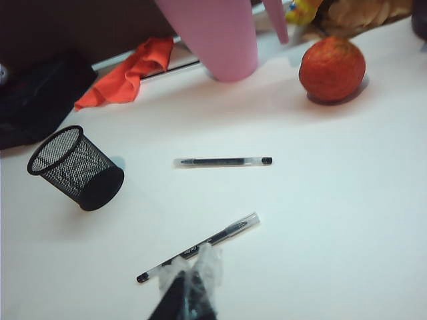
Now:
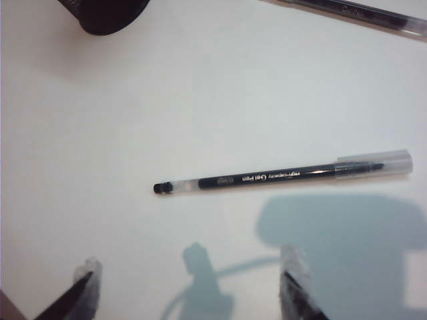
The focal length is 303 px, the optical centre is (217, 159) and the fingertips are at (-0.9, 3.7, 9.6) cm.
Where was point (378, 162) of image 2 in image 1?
[243, 220]
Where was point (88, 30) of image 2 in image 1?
[85, 208]
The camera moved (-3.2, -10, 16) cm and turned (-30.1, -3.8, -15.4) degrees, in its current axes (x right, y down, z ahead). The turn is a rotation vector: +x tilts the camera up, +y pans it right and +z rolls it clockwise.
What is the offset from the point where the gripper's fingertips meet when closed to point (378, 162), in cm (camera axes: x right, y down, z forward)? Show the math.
Same point in image 1: (243, 220)
Lens distortion: small
Corrected for the turn = (243, 220) rotated by (30.1, 3.8, 15.4) degrees = (269, 66)
Disparity in x = 269 − 378 = -109 px
Pixels from centre = 269 − 217 = 52 px
Depth = (focal length × move right − pixels from centre × move ahead) ÷ disparity = (303 × (-3.2) − 52 × 16) ÷ (-109) = (-969.6 − 832) ÷ (-109) = -1801.6 ÷ (-109) = 16.5 cm
Right of the camera = (x − centre x) × depth ÷ focal length = (378 − 217) × 16.5 ÷ 303 = 8.8 cm
Down from the camera = (y − centre y) × depth ÷ focal length = (162 − 159) × 16.5 ÷ 303 = 0.2 cm
From the fingertips = (right, down, depth) − fingertips = (8.8, 0.2, 16.5) − (-0.9, 3.7, 9.6) = (9.7, -3.5, 6.9) cm
Between the fingers? no
